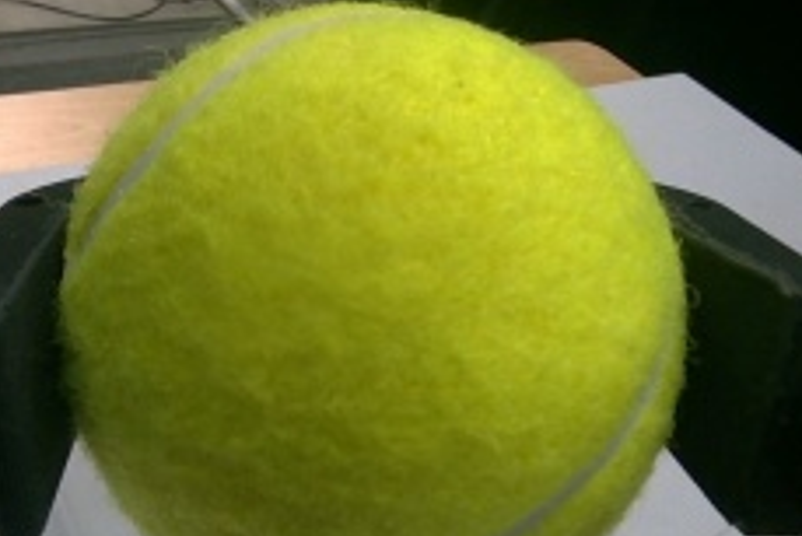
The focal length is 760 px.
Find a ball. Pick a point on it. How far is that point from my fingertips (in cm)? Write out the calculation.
Where the fingertips would meet: at (337, 265), depth ≈ 10.8 cm
Ball: at (369, 306), depth ≈ 7.1 cm
Forward = object depth - fingertip depth = 7.1 - 10.8 = -3.7 cm
Right of the fingertips ≈ 0.1 cm
Down from the fingertips ≈ 0.5 cm
Total distance = √(forward² + right² + down²) = √((-3.7)² + 0.1² + 0.5²) = 3.7 cm
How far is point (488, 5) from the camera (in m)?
1.66
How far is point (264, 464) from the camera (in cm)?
7.5
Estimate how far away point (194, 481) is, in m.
0.08
